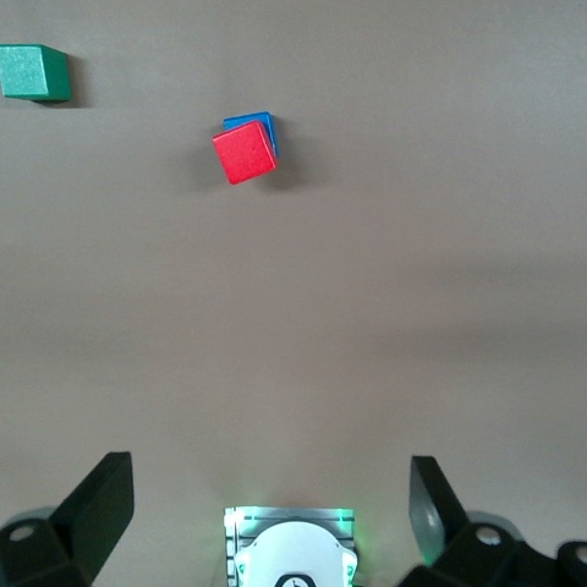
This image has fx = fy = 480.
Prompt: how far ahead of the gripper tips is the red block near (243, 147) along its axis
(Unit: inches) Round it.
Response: 13 in.

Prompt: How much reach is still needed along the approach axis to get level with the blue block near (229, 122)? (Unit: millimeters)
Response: 366 mm.

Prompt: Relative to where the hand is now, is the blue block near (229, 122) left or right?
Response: Left.

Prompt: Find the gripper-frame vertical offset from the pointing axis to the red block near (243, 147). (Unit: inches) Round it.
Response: Up 7 in.

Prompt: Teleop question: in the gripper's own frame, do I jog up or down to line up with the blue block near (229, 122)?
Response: Up.

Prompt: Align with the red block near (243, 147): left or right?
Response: Left.

